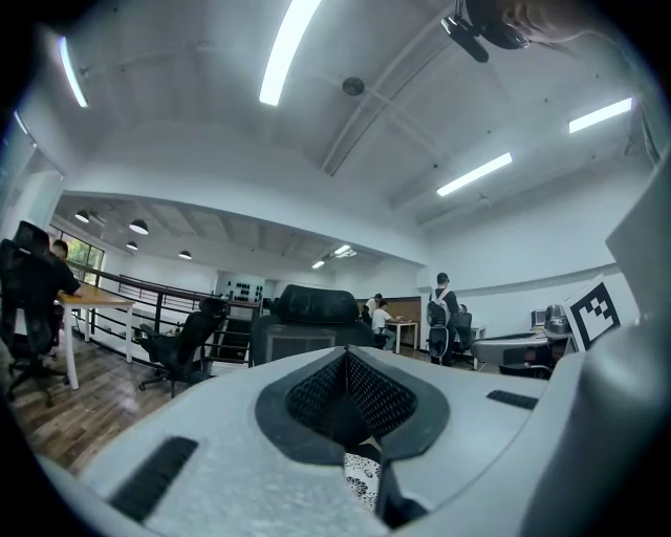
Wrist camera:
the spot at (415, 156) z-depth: 2.02 m
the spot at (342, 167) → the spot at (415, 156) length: 1.19 m
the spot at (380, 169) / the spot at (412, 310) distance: 3.20 m
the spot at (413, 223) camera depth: 3.38 m
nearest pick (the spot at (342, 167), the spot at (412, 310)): The spot at (342, 167)
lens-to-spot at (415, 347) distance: 3.27 m
